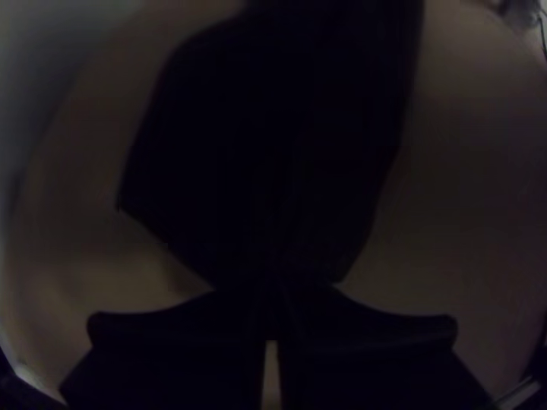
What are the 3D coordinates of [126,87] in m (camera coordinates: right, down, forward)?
(-0.196, -0.158, 0.286)

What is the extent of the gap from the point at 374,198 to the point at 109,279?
0.893ft

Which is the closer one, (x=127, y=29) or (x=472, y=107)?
(x=472, y=107)

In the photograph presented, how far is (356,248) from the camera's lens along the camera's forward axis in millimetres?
205

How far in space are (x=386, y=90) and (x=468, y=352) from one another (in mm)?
258

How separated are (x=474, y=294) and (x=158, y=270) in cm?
29.8

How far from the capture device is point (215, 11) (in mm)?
300

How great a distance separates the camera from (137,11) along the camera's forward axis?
1.118ft

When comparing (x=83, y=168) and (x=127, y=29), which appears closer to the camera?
(x=83, y=168)

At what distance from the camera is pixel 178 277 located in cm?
22.0

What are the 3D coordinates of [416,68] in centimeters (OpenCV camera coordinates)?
(16.2, -15.5, 23.6)

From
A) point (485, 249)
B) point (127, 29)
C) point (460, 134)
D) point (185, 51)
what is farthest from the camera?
point (127, 29)

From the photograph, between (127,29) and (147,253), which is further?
(127,29)

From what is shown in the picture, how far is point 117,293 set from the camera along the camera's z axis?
225 mm

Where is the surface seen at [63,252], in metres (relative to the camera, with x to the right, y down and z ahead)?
(-0.262, 0.058, 0.246)

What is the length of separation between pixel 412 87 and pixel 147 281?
331mm

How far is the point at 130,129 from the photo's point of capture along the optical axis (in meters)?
0.266

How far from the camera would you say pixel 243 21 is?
0.822 ft

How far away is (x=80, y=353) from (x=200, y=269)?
213mm

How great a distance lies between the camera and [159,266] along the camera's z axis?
225 millimetres

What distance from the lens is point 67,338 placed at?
0.726 ft

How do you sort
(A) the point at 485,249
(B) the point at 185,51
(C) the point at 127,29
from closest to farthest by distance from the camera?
(A) the point at 485,249 → (B) the point at 185,51 → (C) the point at 127,29

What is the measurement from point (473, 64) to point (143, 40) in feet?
1.549
